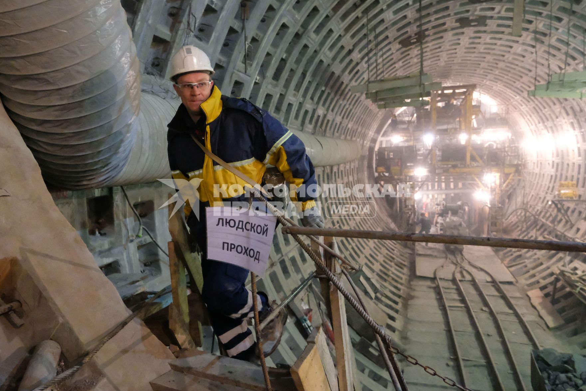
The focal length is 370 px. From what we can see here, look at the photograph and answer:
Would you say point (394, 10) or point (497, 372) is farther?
point (394, 10)

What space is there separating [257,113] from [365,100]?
13.0 metres

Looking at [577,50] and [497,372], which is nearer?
[497,372]

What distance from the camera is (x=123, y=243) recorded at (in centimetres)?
419

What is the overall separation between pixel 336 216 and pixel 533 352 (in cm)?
712

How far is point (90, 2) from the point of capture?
6.28 feet

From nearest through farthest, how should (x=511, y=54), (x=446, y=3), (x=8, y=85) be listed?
(x=8, y=85) < (x=446, y=3) < (x=511, y=54)

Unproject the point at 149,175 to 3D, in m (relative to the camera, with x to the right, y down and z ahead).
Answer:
(-1.40, -0.19, 3.59)

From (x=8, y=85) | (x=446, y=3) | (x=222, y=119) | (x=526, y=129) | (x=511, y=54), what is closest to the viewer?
(x=8, y=85)

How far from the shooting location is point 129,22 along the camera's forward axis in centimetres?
408

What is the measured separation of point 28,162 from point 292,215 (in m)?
5.60

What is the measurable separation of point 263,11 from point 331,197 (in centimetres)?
783

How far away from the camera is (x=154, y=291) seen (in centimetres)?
372

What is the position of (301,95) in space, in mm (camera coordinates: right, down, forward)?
(184, -2322, 8706)

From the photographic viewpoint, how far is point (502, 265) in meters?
13.4

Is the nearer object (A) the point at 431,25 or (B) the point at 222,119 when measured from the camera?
(B) the point at 222,119

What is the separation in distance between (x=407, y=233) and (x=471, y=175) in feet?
67.6

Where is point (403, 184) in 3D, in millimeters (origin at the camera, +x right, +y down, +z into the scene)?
(5536, -524, 18929)

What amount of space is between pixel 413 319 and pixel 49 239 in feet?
30.2

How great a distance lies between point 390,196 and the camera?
2027 centimetres

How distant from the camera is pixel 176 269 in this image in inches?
106

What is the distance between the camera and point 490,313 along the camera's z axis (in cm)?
982

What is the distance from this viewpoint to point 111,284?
2.36m
